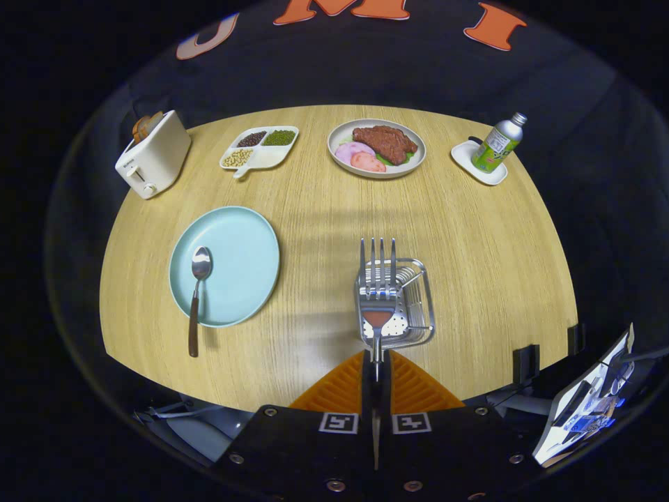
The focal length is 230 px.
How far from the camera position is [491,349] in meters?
0.276

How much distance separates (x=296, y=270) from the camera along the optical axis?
0.343 metres

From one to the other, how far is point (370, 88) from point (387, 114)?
134 mm

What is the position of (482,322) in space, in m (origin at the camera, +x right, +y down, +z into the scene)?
(0.234, 0.133, 0.295)

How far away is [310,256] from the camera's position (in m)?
0.352

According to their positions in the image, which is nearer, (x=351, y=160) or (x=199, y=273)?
(x=199, y=273)

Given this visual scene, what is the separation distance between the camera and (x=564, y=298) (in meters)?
0.293

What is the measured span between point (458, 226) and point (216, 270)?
1.393 ft

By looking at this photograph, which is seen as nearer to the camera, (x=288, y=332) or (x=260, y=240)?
(x=288, y=332)

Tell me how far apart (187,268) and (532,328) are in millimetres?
636

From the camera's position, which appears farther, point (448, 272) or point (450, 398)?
point (448, 272)

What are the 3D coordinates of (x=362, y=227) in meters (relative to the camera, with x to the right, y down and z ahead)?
(0.045, -0.044, 0.369)

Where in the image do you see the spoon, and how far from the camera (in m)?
(196,293), 0.306 m

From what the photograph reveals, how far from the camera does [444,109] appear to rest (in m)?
0.560

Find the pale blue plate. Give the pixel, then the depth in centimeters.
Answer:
[240, 244], 35.5 centimeters

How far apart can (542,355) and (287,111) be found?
93.0 centimetres

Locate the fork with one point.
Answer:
[378,287]

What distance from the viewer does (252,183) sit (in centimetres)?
42.0

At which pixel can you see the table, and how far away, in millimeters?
[484,279], 322 millimeters

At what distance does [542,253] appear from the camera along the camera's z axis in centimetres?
33.5

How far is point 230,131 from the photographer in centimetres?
50.9

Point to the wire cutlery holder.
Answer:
[408, 307]
